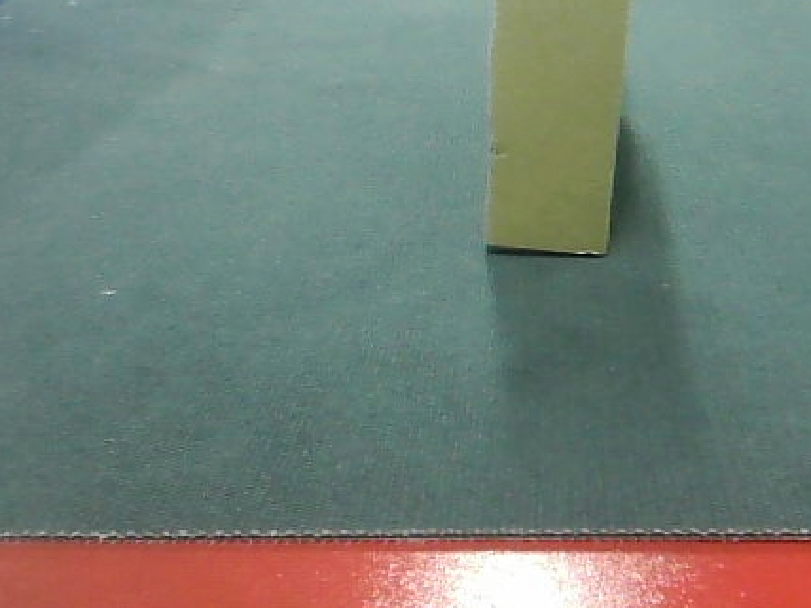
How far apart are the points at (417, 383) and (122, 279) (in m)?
0.168
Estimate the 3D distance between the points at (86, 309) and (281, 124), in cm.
24.9
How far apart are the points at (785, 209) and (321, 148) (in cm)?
28.1
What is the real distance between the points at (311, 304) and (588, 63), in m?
0.150
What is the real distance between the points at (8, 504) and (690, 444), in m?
0.205
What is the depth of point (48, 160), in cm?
56.1
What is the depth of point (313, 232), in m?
0.456
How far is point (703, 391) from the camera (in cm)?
32.1
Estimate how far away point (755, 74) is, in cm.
70.1
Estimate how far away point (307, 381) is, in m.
0.334
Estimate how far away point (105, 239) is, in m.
0.454
